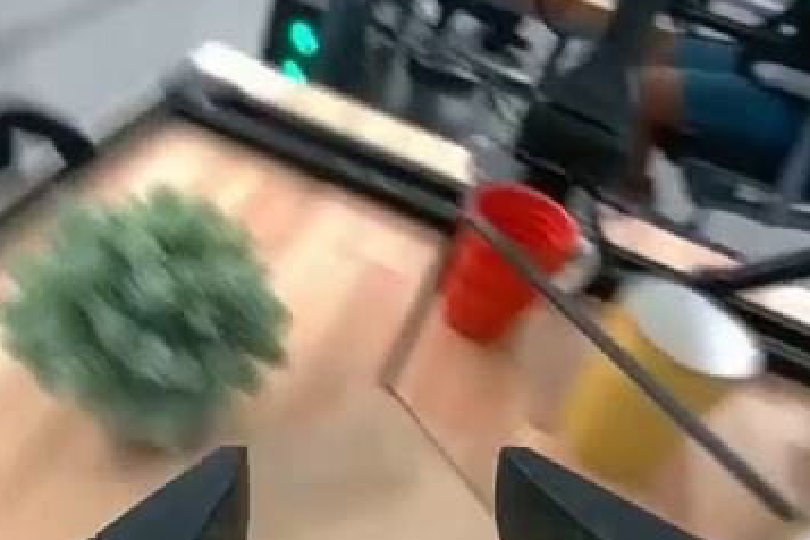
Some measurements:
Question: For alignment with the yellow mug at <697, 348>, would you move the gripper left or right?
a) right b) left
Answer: a

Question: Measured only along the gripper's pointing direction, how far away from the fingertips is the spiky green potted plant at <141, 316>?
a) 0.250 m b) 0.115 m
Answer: a

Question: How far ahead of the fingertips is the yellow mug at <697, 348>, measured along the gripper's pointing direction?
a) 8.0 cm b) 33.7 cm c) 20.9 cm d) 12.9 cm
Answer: b

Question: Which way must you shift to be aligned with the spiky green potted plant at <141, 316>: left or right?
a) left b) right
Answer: a

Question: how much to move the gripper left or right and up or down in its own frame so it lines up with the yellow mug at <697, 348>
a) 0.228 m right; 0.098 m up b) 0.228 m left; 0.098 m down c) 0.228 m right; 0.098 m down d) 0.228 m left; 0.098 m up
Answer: c

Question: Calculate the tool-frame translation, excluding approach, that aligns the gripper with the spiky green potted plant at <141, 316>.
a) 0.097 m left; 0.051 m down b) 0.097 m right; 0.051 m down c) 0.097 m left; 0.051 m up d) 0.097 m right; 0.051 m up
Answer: a

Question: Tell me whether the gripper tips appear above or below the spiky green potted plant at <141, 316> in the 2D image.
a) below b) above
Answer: a

